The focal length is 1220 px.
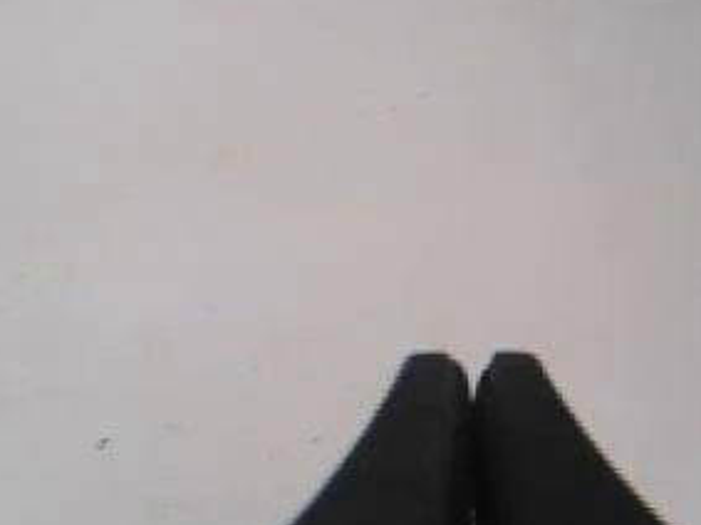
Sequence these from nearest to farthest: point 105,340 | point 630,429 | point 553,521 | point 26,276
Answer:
1. point 553,521
2. point 630,429
3. point 105,340
4. point 26,276

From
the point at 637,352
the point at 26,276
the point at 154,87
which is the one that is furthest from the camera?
the point at 154,87

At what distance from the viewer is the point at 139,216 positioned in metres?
0.467

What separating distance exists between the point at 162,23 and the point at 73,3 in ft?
0.192

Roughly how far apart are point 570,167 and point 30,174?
0.215 m

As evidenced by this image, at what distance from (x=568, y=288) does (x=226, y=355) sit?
0.113 metres

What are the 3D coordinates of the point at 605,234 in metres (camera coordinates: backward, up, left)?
(-0.419, 0.010, -0.089)

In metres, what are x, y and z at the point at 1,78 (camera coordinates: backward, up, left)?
(-0.566, 0.084, 0.158)

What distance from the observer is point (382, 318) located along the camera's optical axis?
0.403 m

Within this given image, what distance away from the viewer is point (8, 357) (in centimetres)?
41.5

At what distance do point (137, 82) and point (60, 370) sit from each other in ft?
0.588

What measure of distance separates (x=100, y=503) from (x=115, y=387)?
0.046 metres

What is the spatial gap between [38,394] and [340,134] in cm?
16.0

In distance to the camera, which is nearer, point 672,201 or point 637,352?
point 637,352

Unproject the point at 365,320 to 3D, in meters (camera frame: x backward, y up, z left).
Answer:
(-0.403, -0.019, -0.005)

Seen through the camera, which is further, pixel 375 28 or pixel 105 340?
pixel 375 28

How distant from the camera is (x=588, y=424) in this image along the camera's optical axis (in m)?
0.353

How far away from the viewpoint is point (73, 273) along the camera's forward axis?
44.6cm

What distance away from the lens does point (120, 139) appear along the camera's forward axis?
511 mm

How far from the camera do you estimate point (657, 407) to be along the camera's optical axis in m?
0.354

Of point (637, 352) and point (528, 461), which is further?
point (637, 352)

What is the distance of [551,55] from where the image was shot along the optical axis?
51.6 centimetres

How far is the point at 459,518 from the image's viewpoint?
3.83 inches
